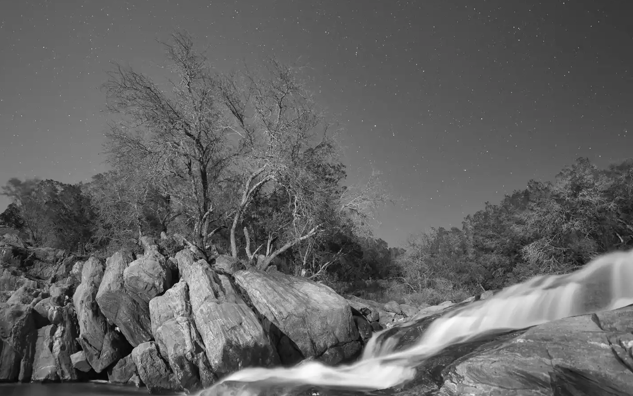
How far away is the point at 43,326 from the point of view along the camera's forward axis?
39.5ft

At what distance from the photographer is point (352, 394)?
5.89 m

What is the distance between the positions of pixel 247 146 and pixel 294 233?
550 centimetres

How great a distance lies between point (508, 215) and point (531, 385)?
92.5ft

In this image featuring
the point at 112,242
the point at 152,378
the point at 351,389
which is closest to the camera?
the point at 351,389

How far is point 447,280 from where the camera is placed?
30.7 metres

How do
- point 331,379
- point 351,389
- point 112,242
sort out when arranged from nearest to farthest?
point 351,389, point 331,379, point 112,242

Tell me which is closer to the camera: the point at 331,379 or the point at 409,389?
the point at 409,389

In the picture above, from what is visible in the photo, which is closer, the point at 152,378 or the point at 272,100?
the point at 152,378

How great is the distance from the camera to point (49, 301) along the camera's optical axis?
12.7 m

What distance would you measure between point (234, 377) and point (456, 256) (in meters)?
30.6

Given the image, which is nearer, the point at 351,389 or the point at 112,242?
the point at 351,389

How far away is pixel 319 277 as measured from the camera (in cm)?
2595

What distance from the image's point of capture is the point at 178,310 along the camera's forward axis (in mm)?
10538

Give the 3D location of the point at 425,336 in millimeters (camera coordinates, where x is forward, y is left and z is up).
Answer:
(10386, -3067, -3943)

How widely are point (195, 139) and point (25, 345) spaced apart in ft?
35.4

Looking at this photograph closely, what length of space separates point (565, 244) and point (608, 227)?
2.19 metres

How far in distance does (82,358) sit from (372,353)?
9.56m

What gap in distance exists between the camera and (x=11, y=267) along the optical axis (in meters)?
15.6

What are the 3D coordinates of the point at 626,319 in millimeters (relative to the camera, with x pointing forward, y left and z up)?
(5009, -4142, -1638)

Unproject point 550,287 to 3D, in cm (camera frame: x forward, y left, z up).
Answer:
(1031, -646, -249)

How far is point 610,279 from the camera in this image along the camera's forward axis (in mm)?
9433

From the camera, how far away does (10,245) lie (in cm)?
1666
